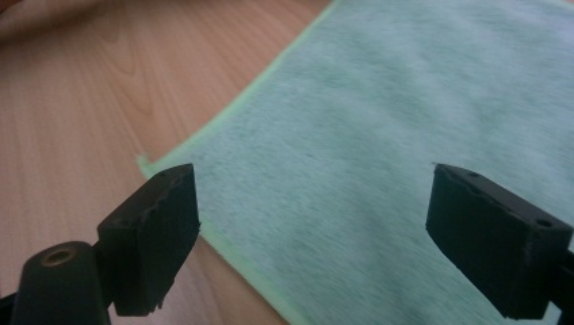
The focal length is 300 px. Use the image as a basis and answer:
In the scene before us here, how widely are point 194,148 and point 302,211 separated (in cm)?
7.2

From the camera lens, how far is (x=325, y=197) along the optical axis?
0.478 feet

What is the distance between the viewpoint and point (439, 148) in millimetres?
151

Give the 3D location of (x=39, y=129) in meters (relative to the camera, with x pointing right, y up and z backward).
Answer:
(-0.156, 0.021, -0.185)

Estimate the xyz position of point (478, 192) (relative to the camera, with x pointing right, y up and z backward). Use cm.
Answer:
(4.9, -0.8, -7.4)

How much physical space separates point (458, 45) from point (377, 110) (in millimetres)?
72

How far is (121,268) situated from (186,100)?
136 mm

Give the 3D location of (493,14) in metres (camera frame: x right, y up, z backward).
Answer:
(0.133, 0.095, -0.188)

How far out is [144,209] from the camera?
0.068m

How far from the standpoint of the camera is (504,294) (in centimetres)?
6.7

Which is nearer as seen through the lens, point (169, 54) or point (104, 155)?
point (104, 155)

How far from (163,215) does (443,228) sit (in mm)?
80

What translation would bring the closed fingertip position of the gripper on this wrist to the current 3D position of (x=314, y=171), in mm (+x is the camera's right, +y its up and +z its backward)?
(6, 2, -40)

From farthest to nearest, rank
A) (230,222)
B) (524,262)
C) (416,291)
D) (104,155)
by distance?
(104,155), (230,222), (416,291), (524,262)

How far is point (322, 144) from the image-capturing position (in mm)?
159

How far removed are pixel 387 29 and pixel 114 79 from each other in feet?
0.609

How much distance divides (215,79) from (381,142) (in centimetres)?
10.9

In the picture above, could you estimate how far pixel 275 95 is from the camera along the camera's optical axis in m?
0.177

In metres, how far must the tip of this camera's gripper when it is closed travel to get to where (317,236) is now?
0.038

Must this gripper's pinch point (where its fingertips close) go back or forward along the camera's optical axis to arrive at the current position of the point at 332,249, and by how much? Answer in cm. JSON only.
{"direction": "forward", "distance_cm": 2.2}

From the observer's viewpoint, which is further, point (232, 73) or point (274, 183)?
point (232, 73)

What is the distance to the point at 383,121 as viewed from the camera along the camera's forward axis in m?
0.161

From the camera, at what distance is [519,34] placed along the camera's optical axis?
0.178 metres

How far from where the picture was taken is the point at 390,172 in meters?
0.147

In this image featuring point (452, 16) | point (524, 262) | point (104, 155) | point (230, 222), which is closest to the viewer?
point (524, 262)

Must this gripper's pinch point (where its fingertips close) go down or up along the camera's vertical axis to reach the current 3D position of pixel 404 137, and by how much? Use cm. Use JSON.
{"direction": "up", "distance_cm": 2.0}

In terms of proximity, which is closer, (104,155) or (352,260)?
(352,260)
